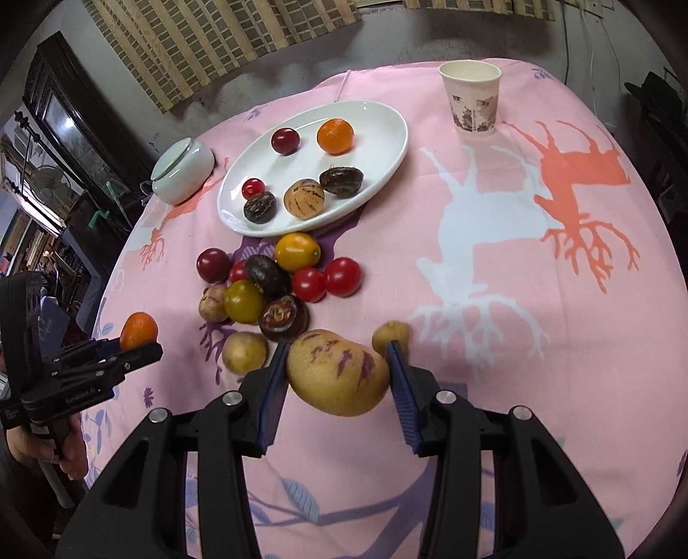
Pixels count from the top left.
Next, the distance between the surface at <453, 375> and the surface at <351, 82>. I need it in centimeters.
Approximately 50.3 centimeters.

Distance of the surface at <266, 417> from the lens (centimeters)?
Approximately 7.1 centimeters.

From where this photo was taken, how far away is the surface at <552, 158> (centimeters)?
Approximately 19.3 centimeters.

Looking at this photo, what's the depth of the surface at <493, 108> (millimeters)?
Approximately 211 millimeters.

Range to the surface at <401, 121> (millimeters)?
Approximately 262 millimeters.

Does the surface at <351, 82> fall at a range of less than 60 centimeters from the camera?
Yes.

